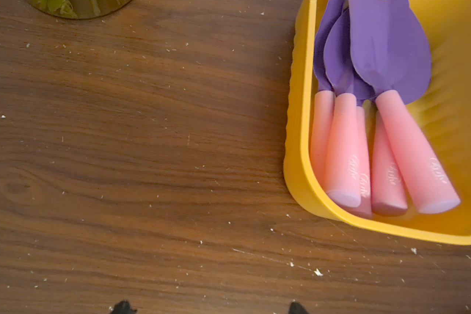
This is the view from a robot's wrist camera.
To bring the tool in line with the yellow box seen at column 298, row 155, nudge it right.
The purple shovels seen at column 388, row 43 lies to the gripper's right.
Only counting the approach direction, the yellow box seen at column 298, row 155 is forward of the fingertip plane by 10.0 centimetres.
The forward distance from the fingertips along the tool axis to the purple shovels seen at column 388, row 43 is 19.6 centimetres.
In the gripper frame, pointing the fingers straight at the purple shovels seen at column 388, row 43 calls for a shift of 17.6 centimetres to the right and 7.4 centimetres up.
